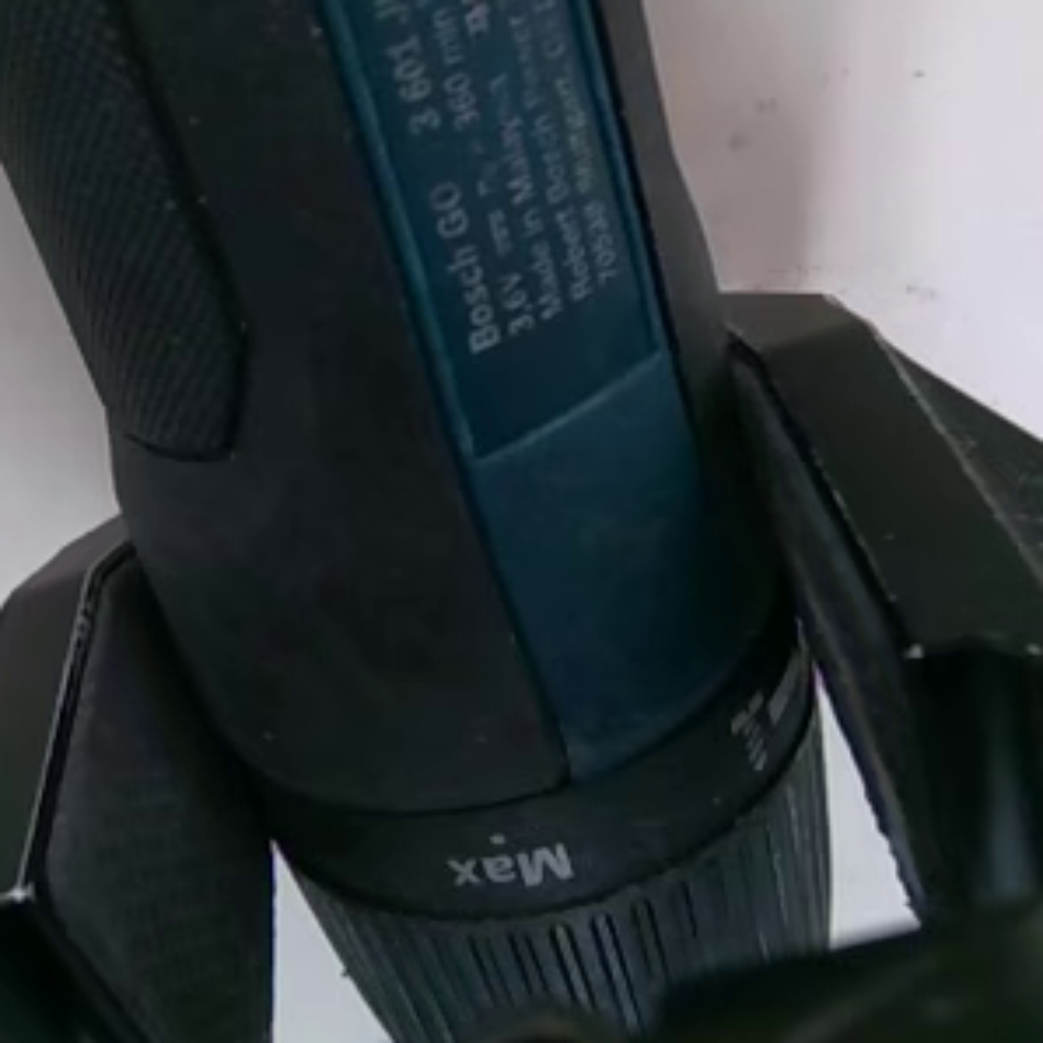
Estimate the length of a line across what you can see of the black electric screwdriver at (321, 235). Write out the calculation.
Actual size ≈ 3.2 cm
Opposite edges: (74, 331), (659, 106)
Size in the image = √((659 − 74)² + (331 − 106)²) = 627 px
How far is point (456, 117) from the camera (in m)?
0.063
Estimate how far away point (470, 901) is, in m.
0.080
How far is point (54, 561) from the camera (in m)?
0.087
